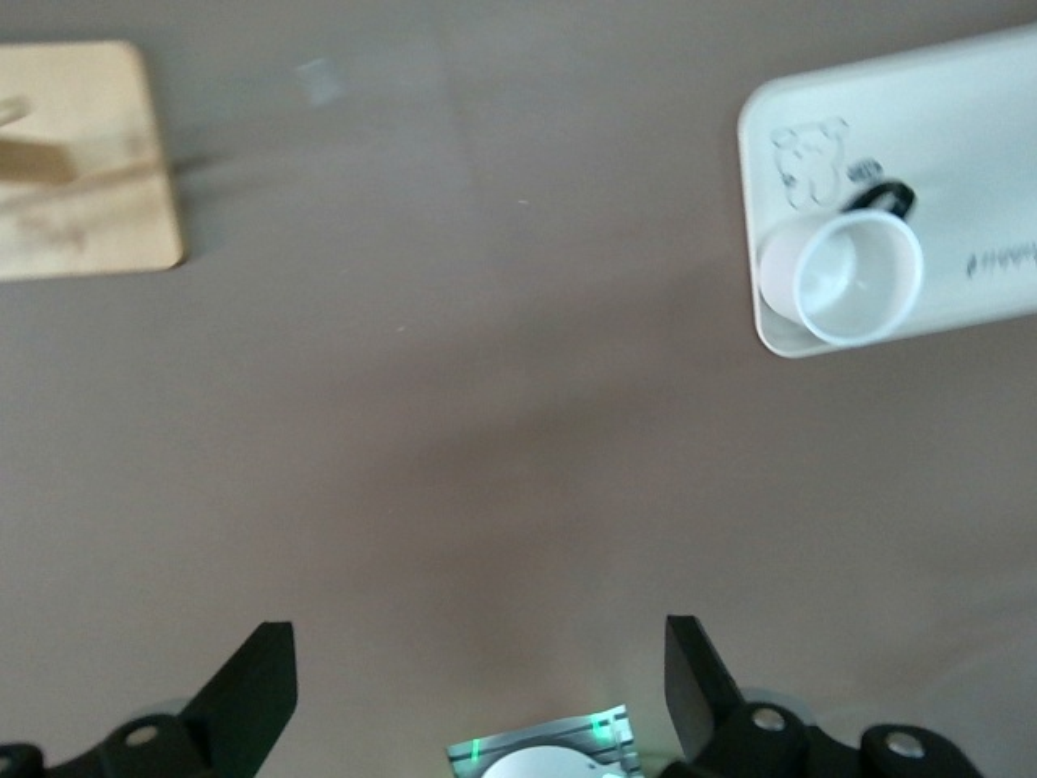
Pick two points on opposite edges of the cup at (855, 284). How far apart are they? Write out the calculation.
Real size ≈ 10.3 cm
Edges: (825, 214), (878, 339)
Size in pixels = √((878 − 825)² + (339 − 214)²) = 136 px
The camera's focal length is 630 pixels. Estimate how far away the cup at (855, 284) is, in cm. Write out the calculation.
Distance = focal length × real size ÷ size in pixels = 630 × 10.3 ÷ 136 = 47.7 cm
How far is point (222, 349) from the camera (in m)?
0.521
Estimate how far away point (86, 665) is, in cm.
60.5
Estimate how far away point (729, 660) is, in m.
0.642
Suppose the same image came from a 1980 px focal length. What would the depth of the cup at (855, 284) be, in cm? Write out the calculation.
Distance = focal length × real size ÷ size in pixels = 1980 × 10.3 ÷ 136 = 150.0 cm
